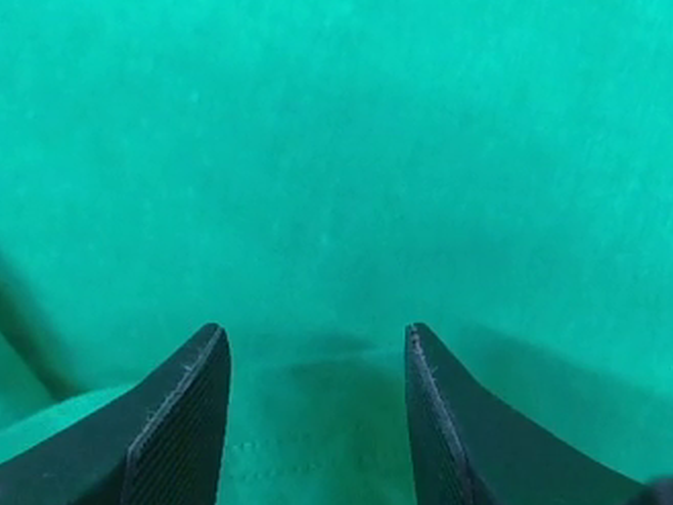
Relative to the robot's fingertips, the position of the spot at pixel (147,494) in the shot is lower.
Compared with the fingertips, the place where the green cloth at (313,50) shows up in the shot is higher.
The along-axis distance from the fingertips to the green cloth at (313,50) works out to 0.072 metres.
